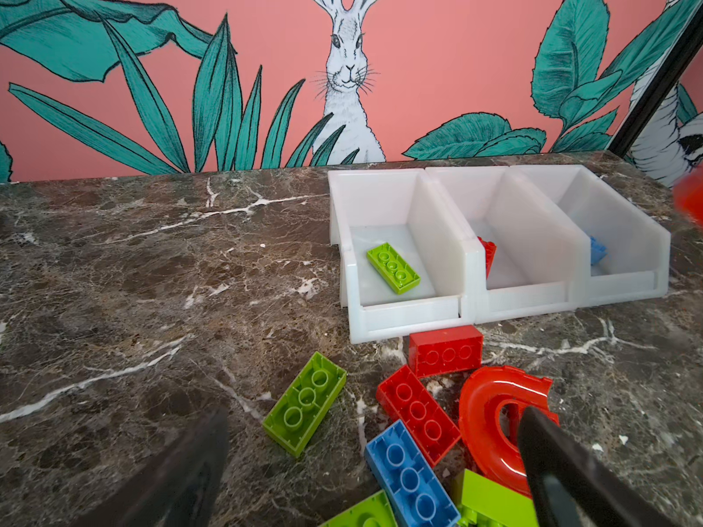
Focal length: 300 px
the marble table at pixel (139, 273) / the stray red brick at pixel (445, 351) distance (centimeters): 32.4
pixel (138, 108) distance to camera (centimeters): 42.7
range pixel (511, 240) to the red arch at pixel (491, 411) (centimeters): 21.7
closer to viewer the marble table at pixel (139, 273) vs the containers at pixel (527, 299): containers
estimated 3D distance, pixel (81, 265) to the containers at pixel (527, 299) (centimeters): 46.6
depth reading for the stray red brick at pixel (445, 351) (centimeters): 25.9
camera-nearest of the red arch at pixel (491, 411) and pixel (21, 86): red arch at pixel (491, 411)
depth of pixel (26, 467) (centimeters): 21.9
